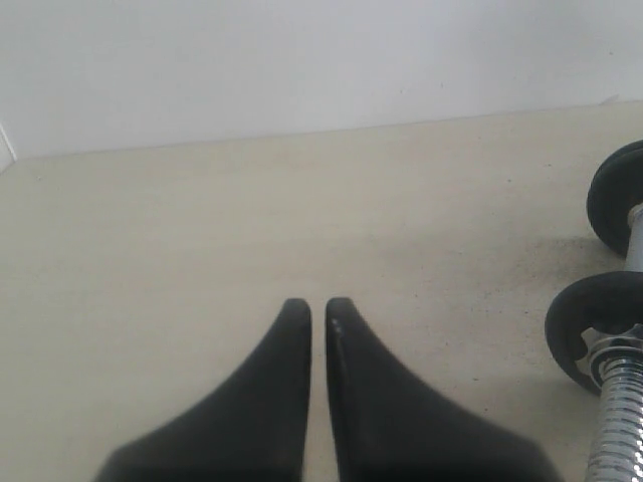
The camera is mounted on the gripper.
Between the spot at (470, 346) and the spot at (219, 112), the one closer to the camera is the spot at (470, 346).
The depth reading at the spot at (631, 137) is 51.2cm.
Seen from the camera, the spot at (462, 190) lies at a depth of 45.5cm.
